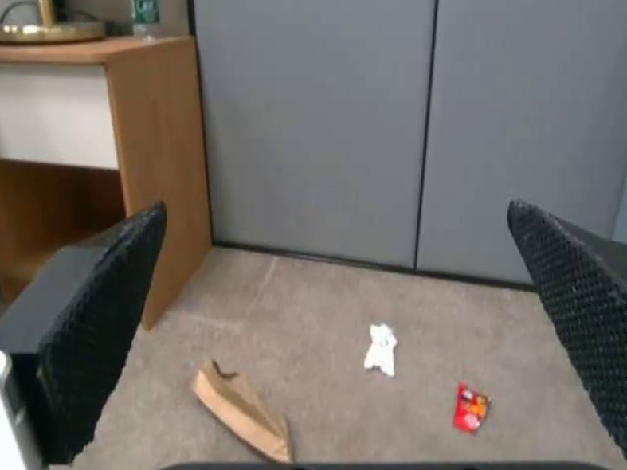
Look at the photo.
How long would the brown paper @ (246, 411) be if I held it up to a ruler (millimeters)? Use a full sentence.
From one end to the other, the brown paper @ (246, 411) is roughly 205 millimeters.
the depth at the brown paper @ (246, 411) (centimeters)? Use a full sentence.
Looking through the camera, the brown paper @ (246, 411) is about 61.5 centimeters away.
